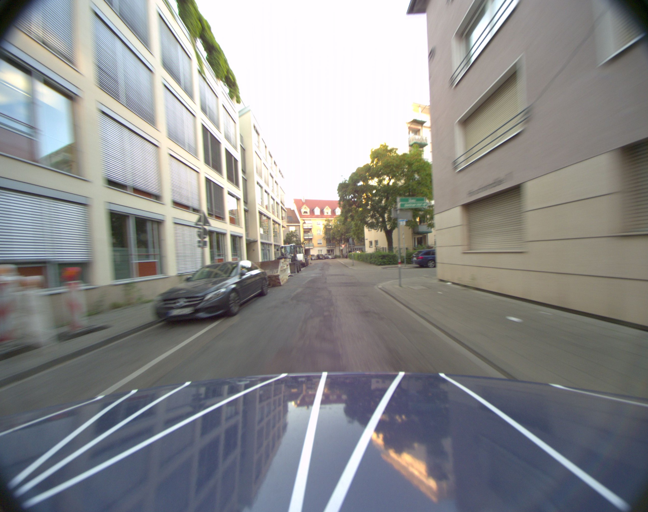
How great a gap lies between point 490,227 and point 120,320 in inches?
427

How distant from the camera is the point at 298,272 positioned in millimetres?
18717

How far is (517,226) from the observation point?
560 cm

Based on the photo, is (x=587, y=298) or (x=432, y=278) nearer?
(x=587, y=298)

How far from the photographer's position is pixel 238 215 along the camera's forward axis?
19.2m

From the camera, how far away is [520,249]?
18.2 ft

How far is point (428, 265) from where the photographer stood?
1746 cm

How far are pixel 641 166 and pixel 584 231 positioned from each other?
1.08 meters

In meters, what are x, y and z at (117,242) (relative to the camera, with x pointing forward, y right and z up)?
(10.01, -9.14, 0.69)

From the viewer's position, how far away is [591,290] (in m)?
3.89

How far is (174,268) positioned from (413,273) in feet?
42.4

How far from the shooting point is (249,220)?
78.8ft

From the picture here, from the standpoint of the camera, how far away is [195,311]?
4.95 meters

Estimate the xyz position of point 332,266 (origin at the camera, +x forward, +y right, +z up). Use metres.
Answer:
(23.66, 0.75, -0.83)

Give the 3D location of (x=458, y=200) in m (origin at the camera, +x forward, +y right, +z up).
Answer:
(7.67, 4.47, 1.95)

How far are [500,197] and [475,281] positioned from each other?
2489 millimetres

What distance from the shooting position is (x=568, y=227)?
4.20 metres

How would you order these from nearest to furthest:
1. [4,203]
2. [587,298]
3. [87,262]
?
1. [587,298]
2. [4,203]
3. [87,262]

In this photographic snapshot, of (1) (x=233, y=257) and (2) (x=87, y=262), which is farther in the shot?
(1) (x=233, y=257)

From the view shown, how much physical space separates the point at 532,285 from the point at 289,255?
622 inches

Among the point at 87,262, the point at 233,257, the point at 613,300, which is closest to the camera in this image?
the point at 613,300

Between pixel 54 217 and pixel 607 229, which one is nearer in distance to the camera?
pixel 607 229

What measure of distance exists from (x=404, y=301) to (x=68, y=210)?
9822mm
